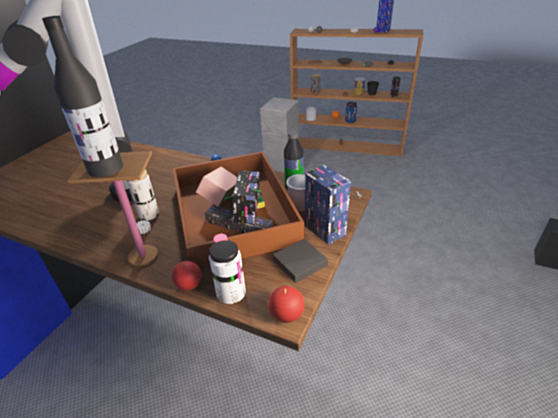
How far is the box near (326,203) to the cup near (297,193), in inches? 6.3 in
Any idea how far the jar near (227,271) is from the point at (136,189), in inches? 16.9 in
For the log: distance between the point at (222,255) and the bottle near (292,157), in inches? 18.4 in
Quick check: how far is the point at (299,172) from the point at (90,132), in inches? 24.6 in
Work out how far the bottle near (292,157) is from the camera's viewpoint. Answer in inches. 45.9 in
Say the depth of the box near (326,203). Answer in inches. 37.9 in
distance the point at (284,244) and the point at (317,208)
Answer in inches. 5.0 in
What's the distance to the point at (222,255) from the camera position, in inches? 31.6 in
